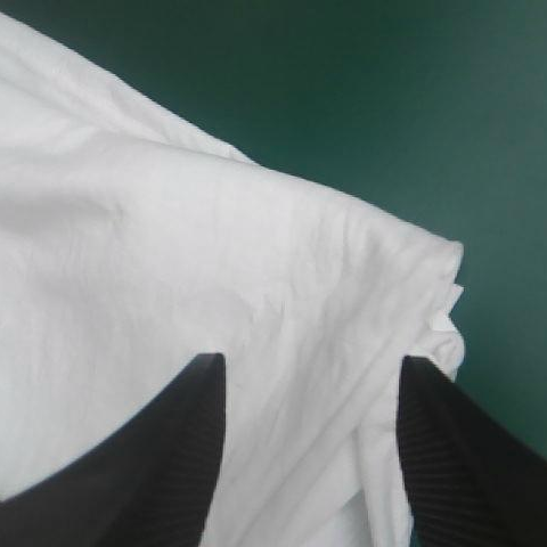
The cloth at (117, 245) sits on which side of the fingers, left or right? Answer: Confirmed: left.
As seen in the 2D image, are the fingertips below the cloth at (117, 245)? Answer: Yes.
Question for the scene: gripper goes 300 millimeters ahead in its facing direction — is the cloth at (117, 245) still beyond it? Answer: no
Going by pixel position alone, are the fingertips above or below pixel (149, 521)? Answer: In the photo, the fingertips are above pixel (149, 521).
